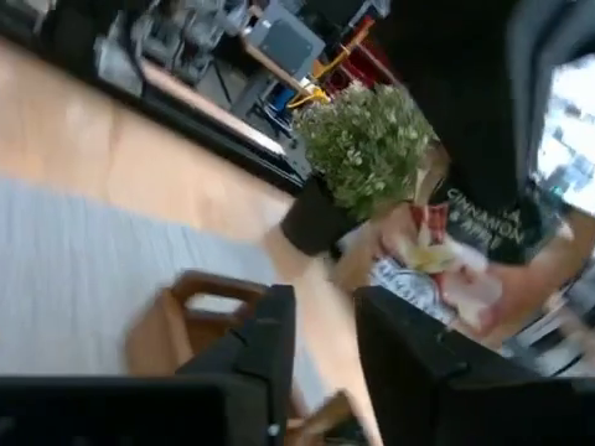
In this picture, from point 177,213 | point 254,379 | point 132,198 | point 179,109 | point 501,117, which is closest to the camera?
point 254,379

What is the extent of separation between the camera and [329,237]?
1.551ft

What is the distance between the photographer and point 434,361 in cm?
6.4

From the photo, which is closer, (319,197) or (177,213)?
(177,213)

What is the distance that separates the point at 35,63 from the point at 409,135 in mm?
370

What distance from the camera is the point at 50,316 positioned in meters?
0.212

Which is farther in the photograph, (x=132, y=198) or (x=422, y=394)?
(x=132, y=198)

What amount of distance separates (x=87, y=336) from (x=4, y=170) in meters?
0.133

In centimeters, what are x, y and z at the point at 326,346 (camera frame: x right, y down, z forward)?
(2.8, 11.8, 38.3)

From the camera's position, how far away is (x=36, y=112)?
0.326 metres

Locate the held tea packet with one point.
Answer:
[431, 253]

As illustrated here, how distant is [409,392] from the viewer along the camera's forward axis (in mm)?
72

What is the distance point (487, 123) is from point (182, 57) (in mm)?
1940

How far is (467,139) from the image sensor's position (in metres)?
0.143

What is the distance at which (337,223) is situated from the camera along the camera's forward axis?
0.454 m

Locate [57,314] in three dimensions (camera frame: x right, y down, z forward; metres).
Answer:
(-0.132, 0.050, 0.215)

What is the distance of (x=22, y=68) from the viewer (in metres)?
0.356

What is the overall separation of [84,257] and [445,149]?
22.7 cm
